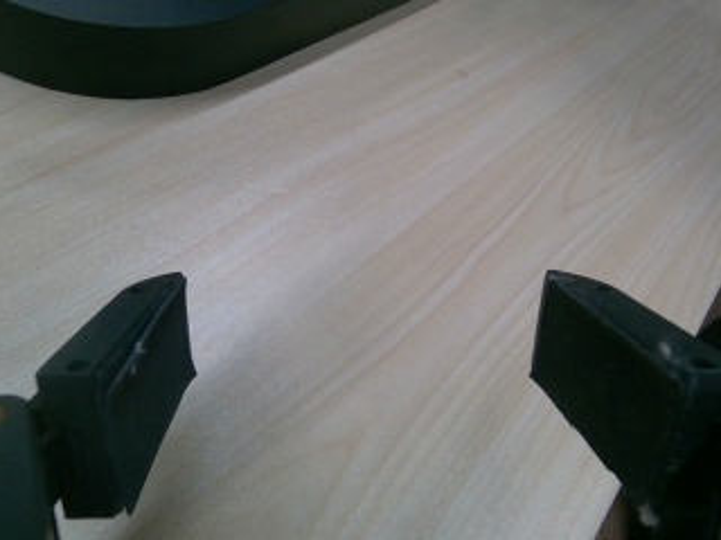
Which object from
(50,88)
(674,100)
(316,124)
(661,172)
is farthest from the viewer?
(674,100)

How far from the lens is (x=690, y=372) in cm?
6.6

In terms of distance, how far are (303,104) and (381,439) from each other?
0.426 feet

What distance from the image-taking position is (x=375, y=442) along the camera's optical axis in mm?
140

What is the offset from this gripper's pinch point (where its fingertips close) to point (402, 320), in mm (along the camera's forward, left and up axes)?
(49, -14, -9)

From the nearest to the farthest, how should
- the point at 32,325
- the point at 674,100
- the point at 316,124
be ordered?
the point at 32,325, the point at 316,124, the point at 674,100

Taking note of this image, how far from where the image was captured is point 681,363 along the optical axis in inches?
2.66

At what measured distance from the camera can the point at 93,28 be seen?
138mm

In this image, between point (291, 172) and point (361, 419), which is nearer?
point (361, 419)

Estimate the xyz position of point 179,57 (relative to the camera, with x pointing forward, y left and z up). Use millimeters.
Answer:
(159, 61, 72)

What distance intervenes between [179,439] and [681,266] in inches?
8.65

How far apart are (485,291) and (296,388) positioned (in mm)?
80

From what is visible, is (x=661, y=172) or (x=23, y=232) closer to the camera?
(x=23, y=232)

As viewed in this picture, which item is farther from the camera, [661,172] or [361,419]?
[661,172]

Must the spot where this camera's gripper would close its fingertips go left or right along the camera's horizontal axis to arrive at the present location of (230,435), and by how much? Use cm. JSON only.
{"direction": "left", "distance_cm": 3.3}

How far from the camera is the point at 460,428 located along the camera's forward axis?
0.498 ft

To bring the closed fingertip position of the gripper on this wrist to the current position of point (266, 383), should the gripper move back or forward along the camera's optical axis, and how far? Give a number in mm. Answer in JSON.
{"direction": "forward", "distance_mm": 23}

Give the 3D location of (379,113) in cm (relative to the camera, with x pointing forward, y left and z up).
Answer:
(20.7, -0.8, 6.6)

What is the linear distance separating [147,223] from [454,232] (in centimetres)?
11.0

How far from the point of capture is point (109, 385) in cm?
6.3

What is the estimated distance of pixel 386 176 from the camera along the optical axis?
0.627 ft

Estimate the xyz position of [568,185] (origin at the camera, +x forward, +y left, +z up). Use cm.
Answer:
(22.8, -9.3, 3.8)

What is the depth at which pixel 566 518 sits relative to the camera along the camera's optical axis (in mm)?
150

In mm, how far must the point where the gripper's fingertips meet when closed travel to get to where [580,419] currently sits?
50

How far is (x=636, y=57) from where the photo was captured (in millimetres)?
313

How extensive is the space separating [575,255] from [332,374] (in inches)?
4.70

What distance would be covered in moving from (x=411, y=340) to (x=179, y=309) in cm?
8.9
